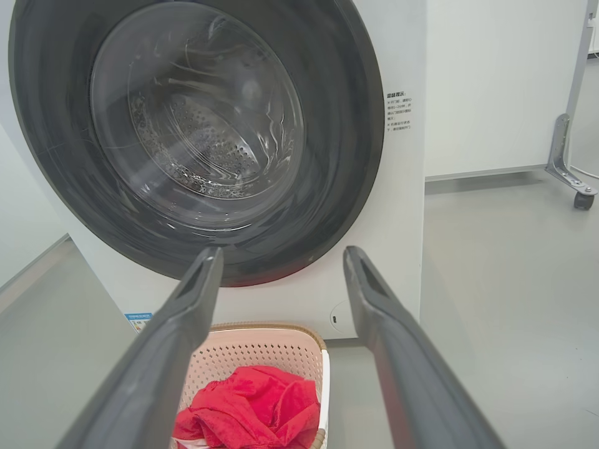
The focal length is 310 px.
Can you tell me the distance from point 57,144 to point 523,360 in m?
0.870

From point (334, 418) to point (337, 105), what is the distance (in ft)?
1.669

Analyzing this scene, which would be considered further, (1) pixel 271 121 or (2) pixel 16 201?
(2) pixel 16 201

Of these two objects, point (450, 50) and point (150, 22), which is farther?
point (450, 50)

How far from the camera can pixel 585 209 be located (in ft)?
3.103

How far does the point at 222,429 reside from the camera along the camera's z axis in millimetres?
397

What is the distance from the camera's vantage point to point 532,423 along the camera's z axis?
0.462 meters

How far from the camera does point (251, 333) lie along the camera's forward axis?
1.744 feet

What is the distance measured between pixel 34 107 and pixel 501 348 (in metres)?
0.879

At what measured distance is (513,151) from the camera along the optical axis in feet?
3.435

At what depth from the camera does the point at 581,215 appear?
92.5 cm

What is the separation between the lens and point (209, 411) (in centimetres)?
42.1

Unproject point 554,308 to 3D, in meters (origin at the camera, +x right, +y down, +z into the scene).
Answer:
(0.553, 0.183, 0.652)

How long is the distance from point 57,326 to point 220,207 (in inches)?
33.16

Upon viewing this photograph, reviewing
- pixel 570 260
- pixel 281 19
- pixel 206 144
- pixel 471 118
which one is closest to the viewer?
pixel 281 19

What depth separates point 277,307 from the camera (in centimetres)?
59.0

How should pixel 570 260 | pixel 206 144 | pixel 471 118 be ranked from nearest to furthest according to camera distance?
pixel 206 144 → pixel 570 260 → pixel 471 118

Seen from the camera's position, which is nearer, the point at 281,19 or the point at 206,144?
the point at 281,19

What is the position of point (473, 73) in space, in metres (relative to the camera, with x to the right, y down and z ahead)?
(0.518, -0.448, 0.950)

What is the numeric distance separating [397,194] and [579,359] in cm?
47.6

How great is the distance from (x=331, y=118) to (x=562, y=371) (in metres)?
0.601

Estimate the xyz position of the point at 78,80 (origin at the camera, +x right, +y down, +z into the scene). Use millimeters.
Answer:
(-296, -193, 413)

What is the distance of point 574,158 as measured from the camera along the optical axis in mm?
1226
